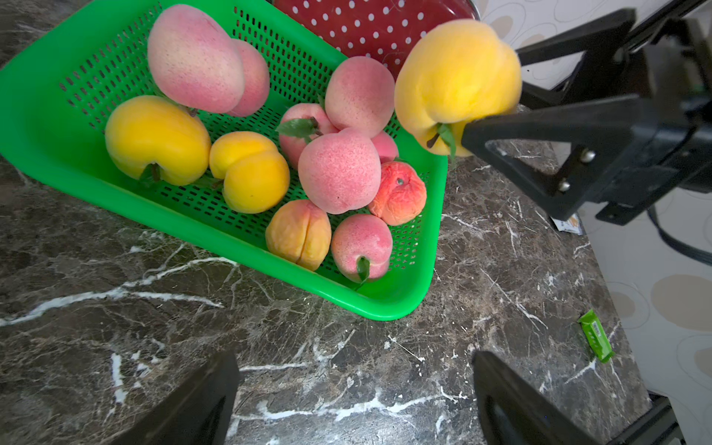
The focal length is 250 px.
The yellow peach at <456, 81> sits 15.0 cm from the gripper's fingertips.
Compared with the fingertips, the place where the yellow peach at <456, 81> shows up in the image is higher.
